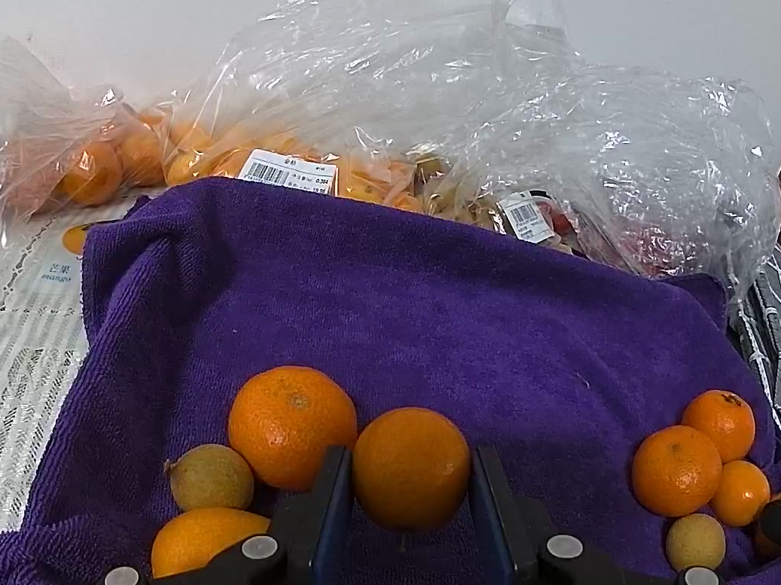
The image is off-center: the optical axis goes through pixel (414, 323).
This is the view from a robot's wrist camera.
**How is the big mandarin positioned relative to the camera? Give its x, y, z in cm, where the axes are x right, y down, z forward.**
(-3.5, 2.4, 13.1)

